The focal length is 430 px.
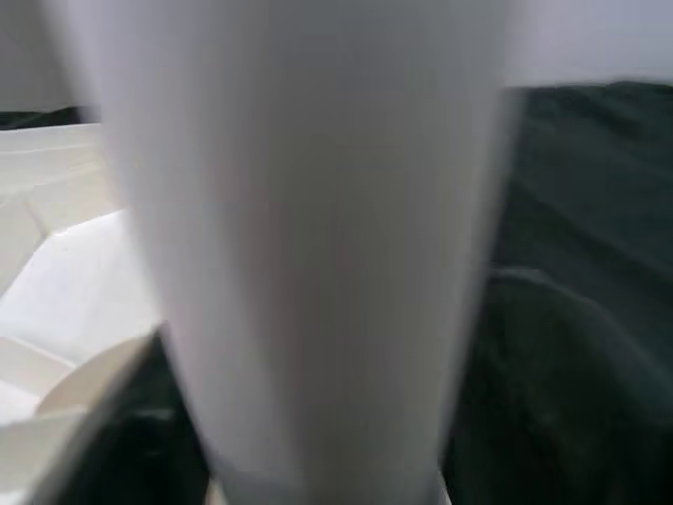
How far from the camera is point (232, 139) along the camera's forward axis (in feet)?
0.173

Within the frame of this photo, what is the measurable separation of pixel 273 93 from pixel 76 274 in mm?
220

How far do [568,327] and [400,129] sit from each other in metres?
0.035

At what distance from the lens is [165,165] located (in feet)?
0.197

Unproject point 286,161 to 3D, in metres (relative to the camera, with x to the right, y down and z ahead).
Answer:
(-0.006, -0.010, 0.052)

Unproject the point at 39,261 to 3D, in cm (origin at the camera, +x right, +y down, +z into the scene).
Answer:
(-16.8, 0.8, 23.8)

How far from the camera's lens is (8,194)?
0.269m

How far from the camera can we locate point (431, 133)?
0.064 metres

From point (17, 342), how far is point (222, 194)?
171 mm

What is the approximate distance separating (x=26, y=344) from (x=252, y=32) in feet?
0.593

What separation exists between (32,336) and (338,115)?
0.188 m

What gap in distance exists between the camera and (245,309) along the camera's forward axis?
0.183 feet

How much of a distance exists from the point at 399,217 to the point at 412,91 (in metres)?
0.017

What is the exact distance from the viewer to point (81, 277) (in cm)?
22.0

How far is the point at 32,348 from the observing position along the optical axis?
16.9 centimetres

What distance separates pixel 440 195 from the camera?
0.221ft

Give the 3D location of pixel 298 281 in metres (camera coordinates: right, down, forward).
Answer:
(-0.005, 0.004, 0.054)

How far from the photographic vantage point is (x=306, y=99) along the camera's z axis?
5.1 cm
